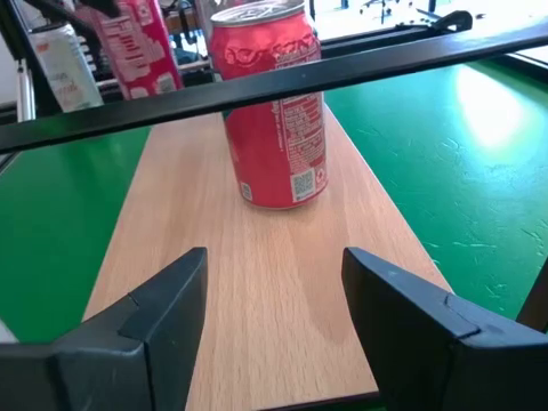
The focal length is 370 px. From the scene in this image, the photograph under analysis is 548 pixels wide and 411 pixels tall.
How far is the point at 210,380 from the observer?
0.167 m

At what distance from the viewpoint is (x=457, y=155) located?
1.242 ft

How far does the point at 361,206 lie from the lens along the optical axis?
256 millimetres

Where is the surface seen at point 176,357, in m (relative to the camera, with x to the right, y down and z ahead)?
(-0.020, 0.030, 0.072)

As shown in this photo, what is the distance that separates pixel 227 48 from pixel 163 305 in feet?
0.569

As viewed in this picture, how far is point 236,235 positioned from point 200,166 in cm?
10.8

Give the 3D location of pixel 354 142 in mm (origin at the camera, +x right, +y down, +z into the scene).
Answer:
(90, -72, 424)

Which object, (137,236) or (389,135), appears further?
(389,135)

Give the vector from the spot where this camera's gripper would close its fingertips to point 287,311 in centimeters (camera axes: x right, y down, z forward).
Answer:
(0.3, 3.6, 8.5)

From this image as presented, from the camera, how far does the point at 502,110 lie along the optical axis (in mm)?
446

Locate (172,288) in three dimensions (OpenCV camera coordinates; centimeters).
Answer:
(-2.1, 1.7, 7.5)

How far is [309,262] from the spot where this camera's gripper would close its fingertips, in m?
0.113

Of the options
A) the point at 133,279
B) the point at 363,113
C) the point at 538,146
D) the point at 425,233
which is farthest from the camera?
the point at 363,113

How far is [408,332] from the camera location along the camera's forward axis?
0.241 ft

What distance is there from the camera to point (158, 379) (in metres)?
0.062

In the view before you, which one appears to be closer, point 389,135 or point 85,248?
point 85,248

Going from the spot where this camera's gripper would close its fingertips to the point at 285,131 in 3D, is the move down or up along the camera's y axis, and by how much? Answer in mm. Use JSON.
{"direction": "up", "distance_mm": 64}

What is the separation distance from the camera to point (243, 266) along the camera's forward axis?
0.224 metres

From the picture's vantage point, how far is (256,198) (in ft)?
0.872

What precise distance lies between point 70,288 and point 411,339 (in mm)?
296

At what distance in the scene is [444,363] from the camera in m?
0.063

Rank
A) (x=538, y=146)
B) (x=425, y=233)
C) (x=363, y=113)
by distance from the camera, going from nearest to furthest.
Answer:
(x=425, y=233) → (x=538, y=146) → (x=363, y=113)

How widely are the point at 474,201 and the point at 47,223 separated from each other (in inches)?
16.12

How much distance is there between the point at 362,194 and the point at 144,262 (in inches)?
6.15

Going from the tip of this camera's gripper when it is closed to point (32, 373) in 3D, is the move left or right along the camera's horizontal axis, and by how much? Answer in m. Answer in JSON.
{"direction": "left", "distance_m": 0.026}

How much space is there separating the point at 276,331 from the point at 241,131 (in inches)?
4.86
